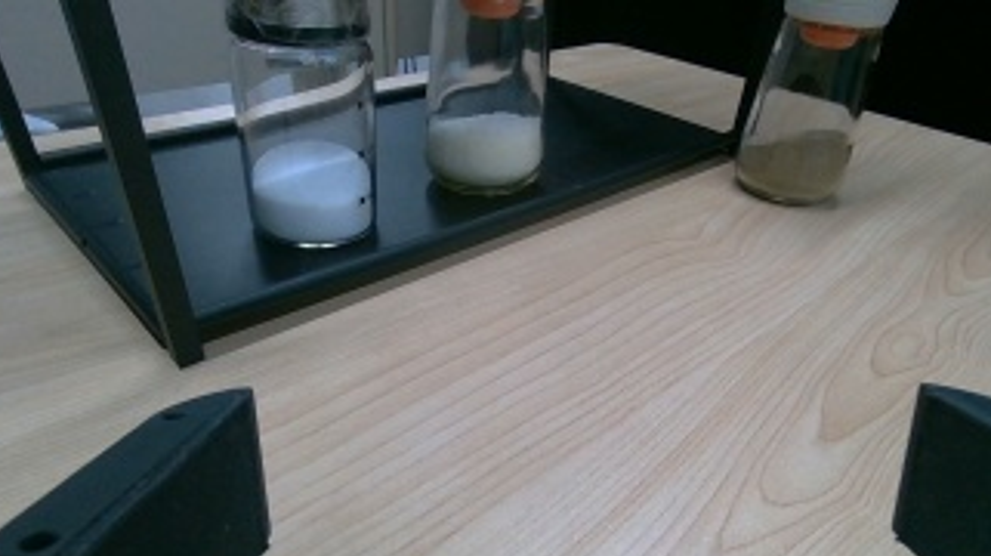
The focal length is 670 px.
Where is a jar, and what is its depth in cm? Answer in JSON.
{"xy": [489, 32], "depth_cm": 32.6}
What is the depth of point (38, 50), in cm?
129.4
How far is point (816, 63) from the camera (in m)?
0.366
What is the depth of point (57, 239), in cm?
32.1
